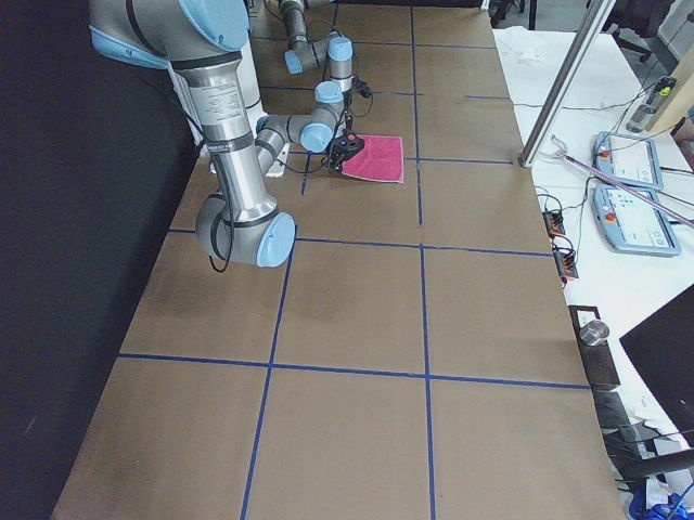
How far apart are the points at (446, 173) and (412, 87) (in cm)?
52.4
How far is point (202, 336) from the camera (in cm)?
106.6
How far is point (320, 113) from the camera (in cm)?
106.7
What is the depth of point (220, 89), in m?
0.661
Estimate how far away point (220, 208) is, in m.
0.884
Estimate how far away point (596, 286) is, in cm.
127.0
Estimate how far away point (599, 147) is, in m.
1.614
